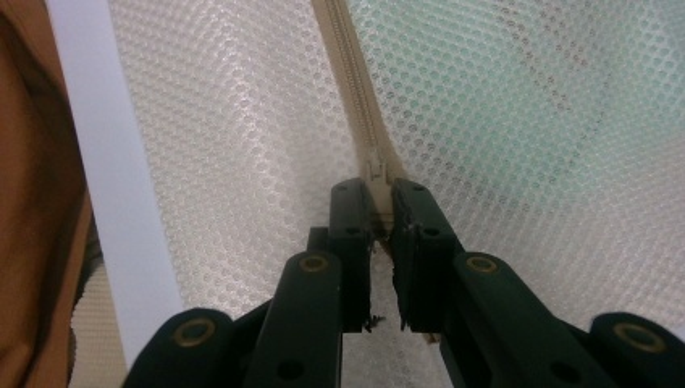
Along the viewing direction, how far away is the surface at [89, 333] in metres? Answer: 0.182 meters
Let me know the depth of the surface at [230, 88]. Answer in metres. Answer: 0.138 meters
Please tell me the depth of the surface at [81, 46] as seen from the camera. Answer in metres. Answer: 0.140 meters
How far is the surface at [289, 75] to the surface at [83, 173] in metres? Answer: 0.149 meters
